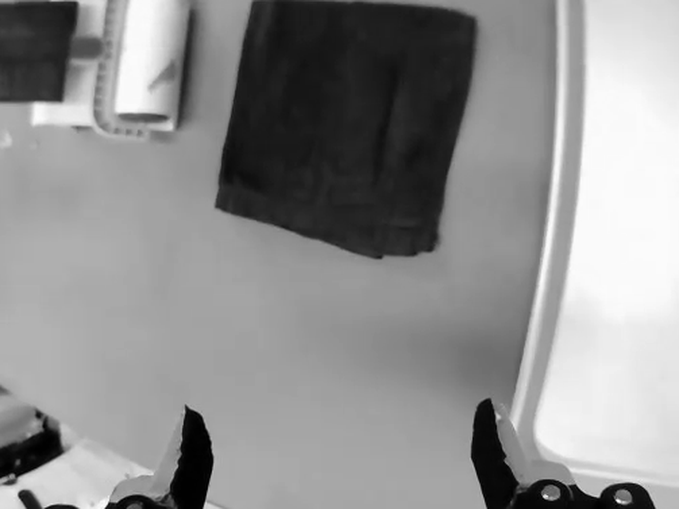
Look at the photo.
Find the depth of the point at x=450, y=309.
approximately 30.5 centimeters
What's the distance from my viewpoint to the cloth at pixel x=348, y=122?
approximately 30.7 centimeters
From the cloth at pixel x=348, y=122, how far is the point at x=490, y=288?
approximately 13.6 centimeters
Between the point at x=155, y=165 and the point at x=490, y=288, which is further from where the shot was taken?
the point at x=155, y=165
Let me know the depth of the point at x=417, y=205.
approximately 29.6 centimeters
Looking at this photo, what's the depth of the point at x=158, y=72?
approximately 33.0 centimeters
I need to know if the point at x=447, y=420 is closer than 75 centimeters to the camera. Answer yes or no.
yes
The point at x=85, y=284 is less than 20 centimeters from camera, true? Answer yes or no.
no
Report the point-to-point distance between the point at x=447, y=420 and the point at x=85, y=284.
approximately 35.8 centimeters
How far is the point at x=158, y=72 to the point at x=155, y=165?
approximately 8.7 centimeters
